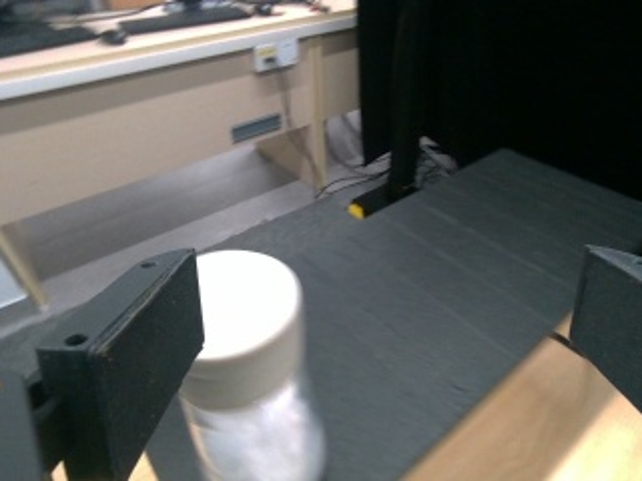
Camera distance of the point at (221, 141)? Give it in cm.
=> About 156.3 centimetres.
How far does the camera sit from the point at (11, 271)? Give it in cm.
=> About 138.4 centimetres.
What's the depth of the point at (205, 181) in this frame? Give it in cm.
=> About 212.6 centimetres.
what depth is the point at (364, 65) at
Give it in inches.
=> About 58.9 inches.
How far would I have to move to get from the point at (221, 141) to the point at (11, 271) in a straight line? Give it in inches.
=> About 30.6 inches.
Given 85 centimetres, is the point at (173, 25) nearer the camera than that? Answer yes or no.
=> No.
